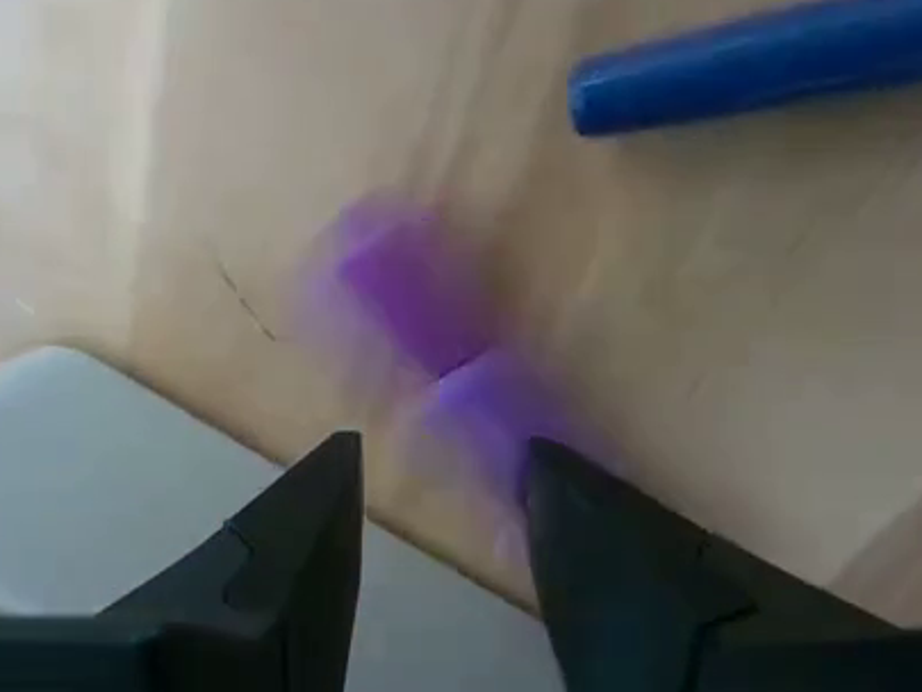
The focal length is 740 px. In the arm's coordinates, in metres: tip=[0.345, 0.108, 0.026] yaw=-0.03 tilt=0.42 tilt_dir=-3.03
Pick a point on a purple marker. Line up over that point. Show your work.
Purple marker: at (420, 322)
Going straight down, the gripper lands at: (493, 420)
Gap right in the picture ~ -0.012 m
Gap up in the picture ~ 0.016 m
Picture right, in the arm's axes = (cos(yaw), sin(yaw)) = (cos(-0.03), sin(-0.03)) = (1.000, -0.030)
Picture up, in the arm's axes = (-sin(yaw), cos(yaw)) = (0.030, 1.000)
Move = gap right * picture right + gap up * picture up = -0.012 * (1.000, -0.030) + 0.016 * (0.030, 1.000) = (-0.012, 0.016) m
Goal = tip + move = (0.345, 0.108) + (-0.012, 0.016) = (0.333, 0.124) m
Distance to move = sqrt((-0.012)**2 + 0.016**2) = 0.02000 m
Lined up already (within 0.02 m)? 0.02000 >= 0.02, so no
